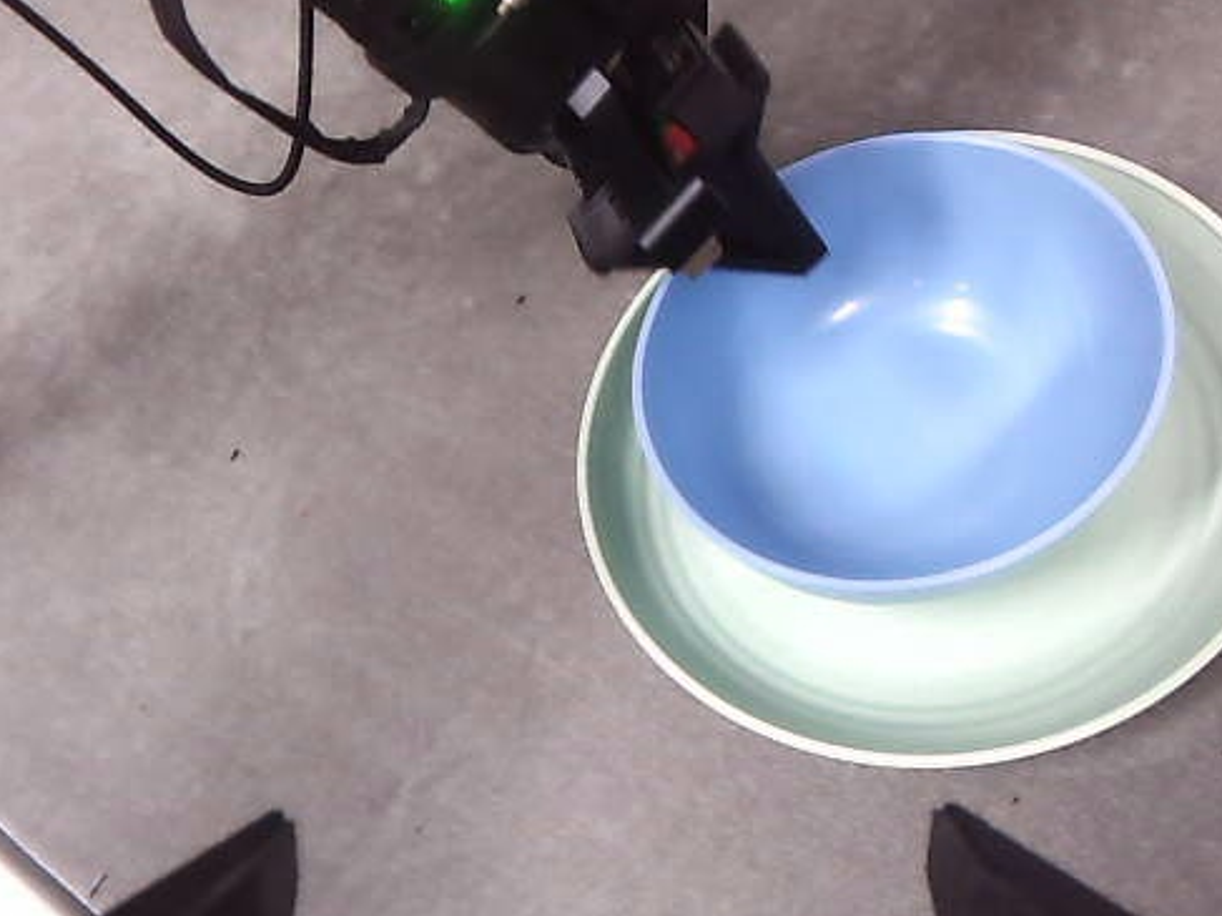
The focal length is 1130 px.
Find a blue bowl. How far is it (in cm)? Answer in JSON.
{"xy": [897, 420], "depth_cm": 35.3}
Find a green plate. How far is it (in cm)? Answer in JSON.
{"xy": [1025, 663], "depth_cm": 30.9}
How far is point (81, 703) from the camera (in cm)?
40.2
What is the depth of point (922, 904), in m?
0.30
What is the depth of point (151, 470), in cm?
43.4
